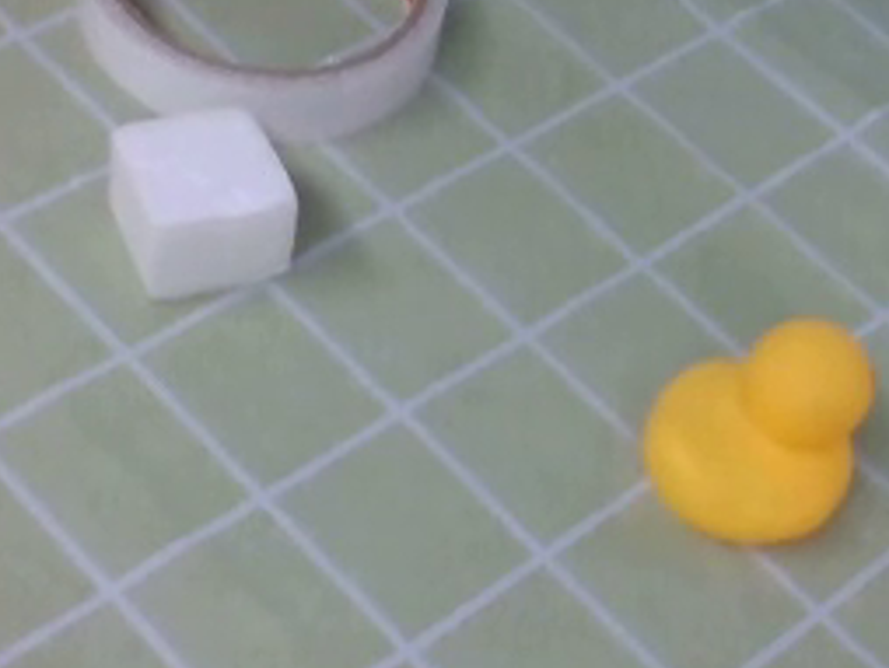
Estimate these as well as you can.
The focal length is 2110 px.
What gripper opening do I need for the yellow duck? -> 5.1 cm
